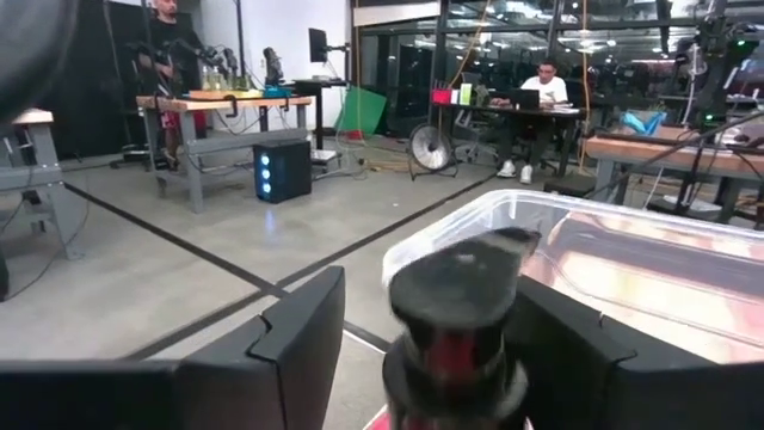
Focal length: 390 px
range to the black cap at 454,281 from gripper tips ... 3.9 centimeters
